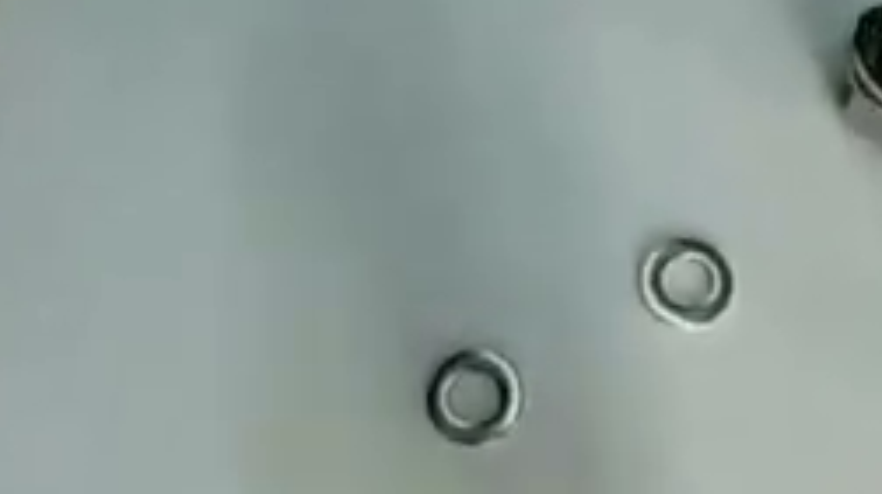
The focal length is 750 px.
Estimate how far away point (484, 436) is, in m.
0.145
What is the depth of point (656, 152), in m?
0.167
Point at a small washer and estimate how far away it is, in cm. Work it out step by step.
Location: (684, 271)
Opposite edges: (642, 283), (733, 283)
Span in the image = 733 - 642 = 91 px
Actual span ≈ 1.9 cm
Distance from the camera = focal length × actual span / span in the image = 750 × 1.9 / 91 = 15.7 cm
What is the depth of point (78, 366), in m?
0.155
